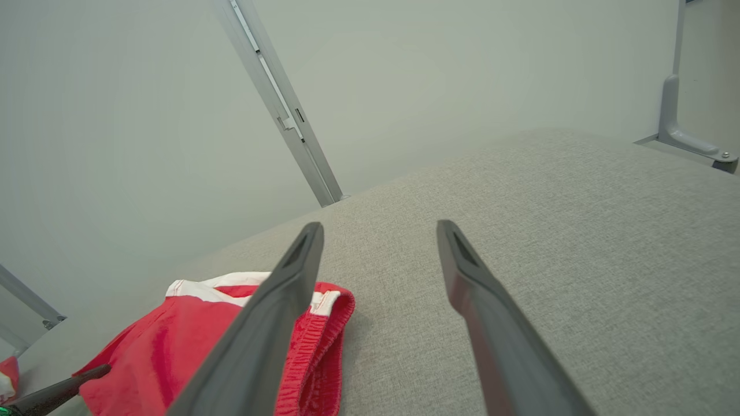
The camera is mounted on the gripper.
Prompt: In this photo, does point (311, 199) lie less than 1500 millimetres from the point the shot was taken from? Format: JSON
Response: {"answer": true}

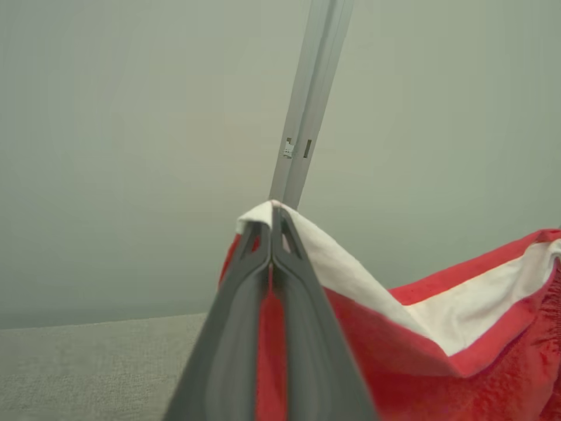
Prompt: In this photo, does point (411, 45) lie less than 300 millimetres from the point the shot was taken from? Format: JSON
Response: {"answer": false}

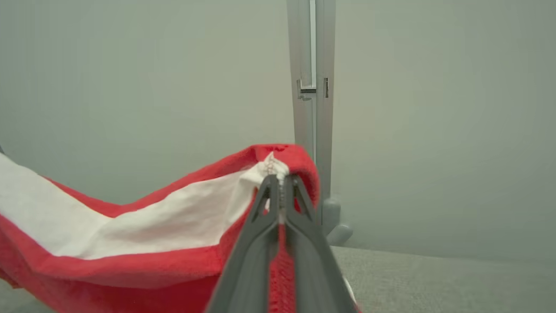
Prompt: In this photo, does the metal post at (306, 76) lie less than 1000 millimetres from the point the shot was taken from? Format: JSON
Response: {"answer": true}

